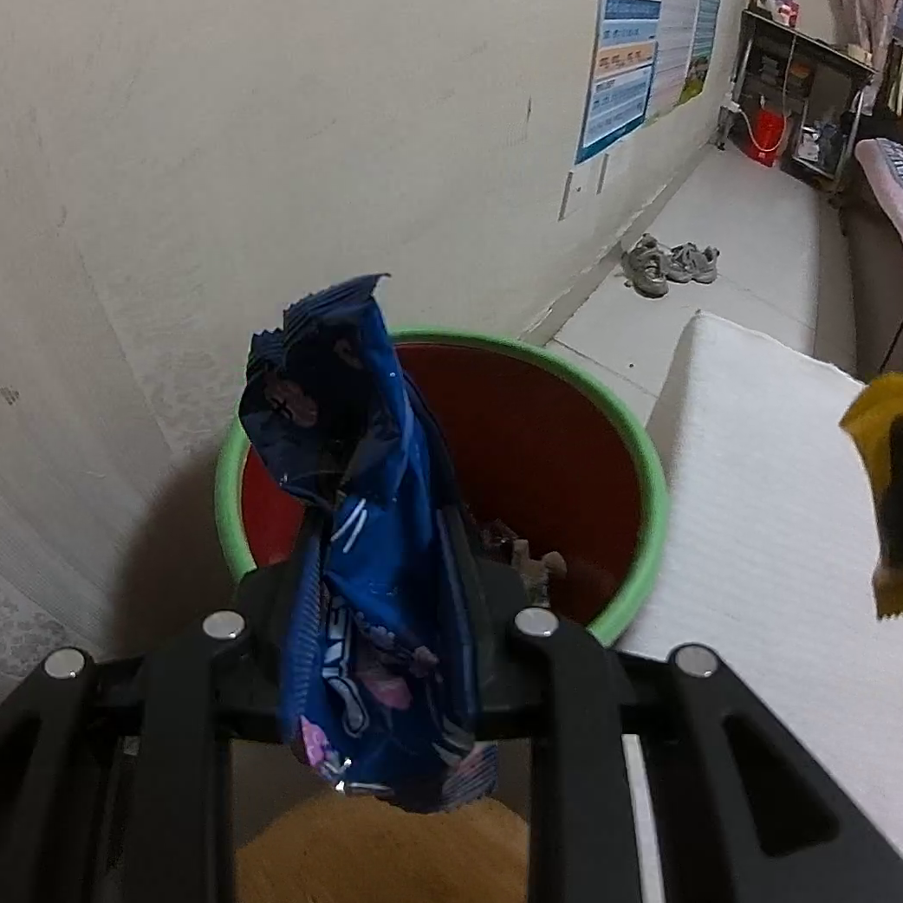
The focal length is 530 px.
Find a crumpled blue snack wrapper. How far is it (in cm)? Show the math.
Location: (370, 539)
Edge pixels: (295, 556), (464, 534)
Span in the image = sqrt((464 - 295)^2 + (556 - 534)^2) = 170 px
Actual span: about 3.3 cm
Depth = focal length * actual span / span in the image = 530 * 3.3 / 170 = 10.3 cm
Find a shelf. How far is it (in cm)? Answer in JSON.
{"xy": [795, 97], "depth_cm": 171.2}
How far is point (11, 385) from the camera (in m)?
0.257
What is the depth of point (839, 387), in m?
0.352
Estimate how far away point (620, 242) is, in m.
1.201
